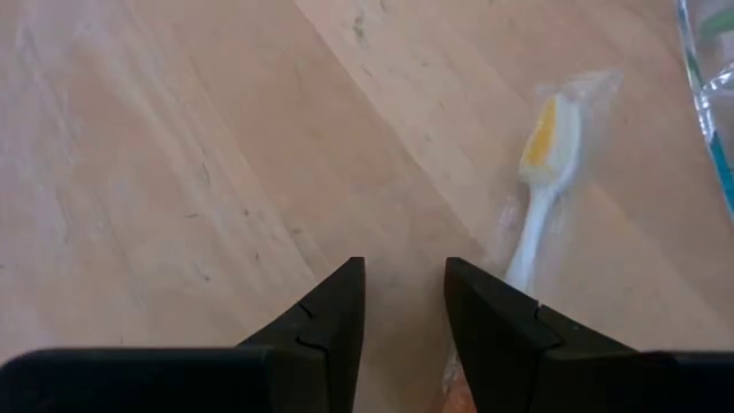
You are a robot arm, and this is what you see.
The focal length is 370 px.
[request] In standard image coordinates, where y grows downward, which of the brush handle at pixel (518, 277) or the toothbrush at pixel (552, 154) has the larger y value?
[reply] the brush handle
[request] In OpenGL-style texture coordinates with v = 0 at the bottom of the image, which has the greater v, the brush handle at pixel (518, 277) or the toothbrush at pixel (552, 154)?
[reply] the toothbrush
[request] After turning this image 90 degrees to the right, is the brush handle at pixel (518, 277) in the top or bottom half?
[reply] bottom
